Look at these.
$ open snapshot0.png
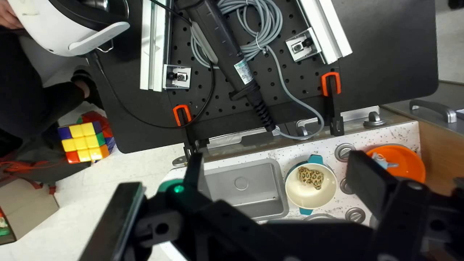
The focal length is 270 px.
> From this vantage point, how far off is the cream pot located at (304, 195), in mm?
666
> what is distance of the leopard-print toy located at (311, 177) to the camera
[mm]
651
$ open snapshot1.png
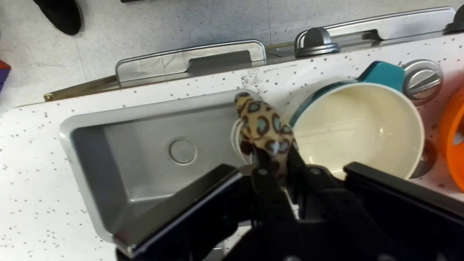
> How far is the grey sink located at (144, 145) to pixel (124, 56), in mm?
543
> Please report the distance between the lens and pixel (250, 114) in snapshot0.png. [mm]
523
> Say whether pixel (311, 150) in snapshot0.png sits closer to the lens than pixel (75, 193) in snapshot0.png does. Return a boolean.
true
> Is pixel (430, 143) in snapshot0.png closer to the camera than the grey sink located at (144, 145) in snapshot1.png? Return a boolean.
false
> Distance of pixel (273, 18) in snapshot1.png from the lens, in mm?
799
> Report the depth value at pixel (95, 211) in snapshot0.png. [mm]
1536
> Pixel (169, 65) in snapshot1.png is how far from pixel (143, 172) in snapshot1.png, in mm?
174
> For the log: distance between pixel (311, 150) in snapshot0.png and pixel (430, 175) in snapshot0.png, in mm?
284
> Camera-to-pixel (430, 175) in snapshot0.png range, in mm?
647
